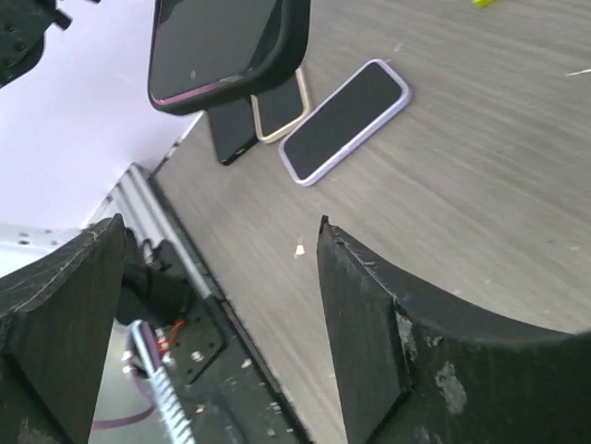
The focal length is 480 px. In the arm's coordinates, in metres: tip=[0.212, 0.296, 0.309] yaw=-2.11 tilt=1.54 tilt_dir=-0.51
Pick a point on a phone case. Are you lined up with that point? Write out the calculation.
Phone case: pixel (310, 180)
Where the gripper would land, going straight down: (522, 398)
Error right in the image ≈ -0.133 m
Error up in the image ≈ 0.238 m
Image right, in the arm's axes = (cos(yaw), sin(yaw)) = (cos(-2.11), sin(-2.11)) = (-0.513, -0.858)
Image up, in the arm's axes = (-sin(yaw), cos(yaw)) = (0.858, -0.513)
Move = error right × image right + error up × image up = -0.133 × (-0.513, -0.858) + 0.238 × (0.858, -0.513) = (0.272, -0.008) m
Goal = tip + move = (0.212, 0.296) + (0.272, -0.008) = (0.484, 0.288) m
Distance to move = √(0.272² + (-0.008)²) = 0.272 m
Lined up (within 0.02 m)? 0.272 ≥ 0.02, so no
